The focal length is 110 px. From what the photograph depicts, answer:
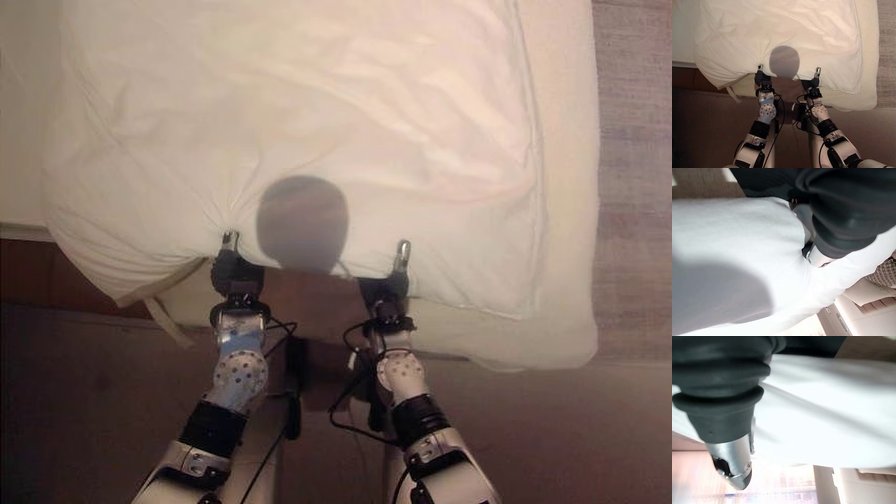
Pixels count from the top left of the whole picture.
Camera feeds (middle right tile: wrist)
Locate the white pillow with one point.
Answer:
[735,245]

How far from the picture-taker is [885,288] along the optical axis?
2.834 ft
